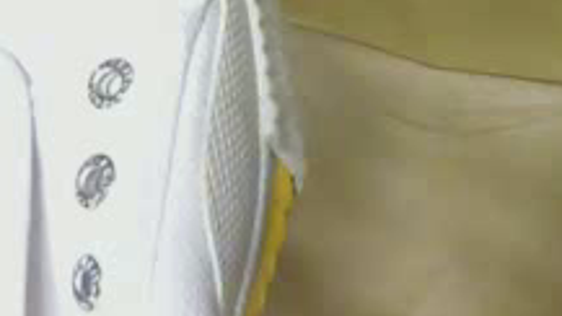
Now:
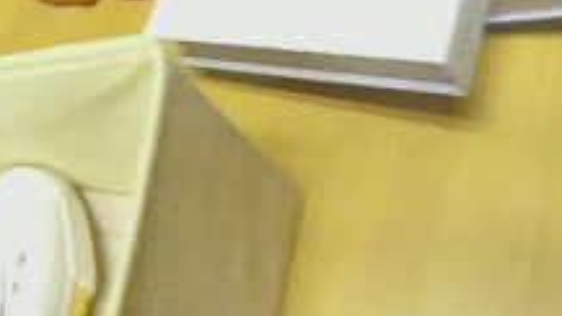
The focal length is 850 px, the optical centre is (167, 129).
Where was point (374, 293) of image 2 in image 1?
out of view
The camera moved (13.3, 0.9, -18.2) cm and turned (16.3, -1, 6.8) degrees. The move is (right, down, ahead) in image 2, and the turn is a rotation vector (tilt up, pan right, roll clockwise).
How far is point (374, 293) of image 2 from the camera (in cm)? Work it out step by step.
Same point in image 1: out of view, so can't triangulate
Depth by eye ≈ 39.8 cm
